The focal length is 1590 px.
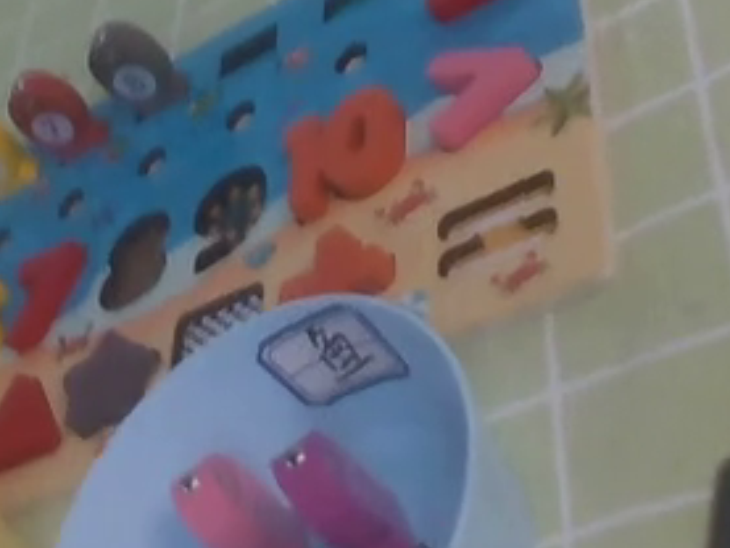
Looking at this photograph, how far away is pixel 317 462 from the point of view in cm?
36.0

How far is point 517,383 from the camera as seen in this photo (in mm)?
378

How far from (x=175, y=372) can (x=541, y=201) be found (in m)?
0.100

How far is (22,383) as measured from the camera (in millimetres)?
498

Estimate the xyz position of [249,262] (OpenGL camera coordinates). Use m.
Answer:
(-0.034, 0.003, -0.462)

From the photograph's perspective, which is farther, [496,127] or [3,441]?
[3,441]

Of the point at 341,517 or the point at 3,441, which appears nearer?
the point at 341,517

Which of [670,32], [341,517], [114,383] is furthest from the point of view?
[114,383]

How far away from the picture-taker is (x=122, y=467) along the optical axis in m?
0.393

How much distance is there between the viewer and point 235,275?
461 mm

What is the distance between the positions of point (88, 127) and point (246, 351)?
19.7 centimetres

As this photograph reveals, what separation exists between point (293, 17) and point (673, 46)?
0.154 metres

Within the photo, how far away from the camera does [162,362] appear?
46.1 centimetres

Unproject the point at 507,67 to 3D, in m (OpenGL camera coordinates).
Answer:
(0.038, 0.055, -0.429)

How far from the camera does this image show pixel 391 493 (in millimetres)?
377

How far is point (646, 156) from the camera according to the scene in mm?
393

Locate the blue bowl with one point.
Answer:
[496, 538]

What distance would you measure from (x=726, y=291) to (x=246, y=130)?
19.3 cm
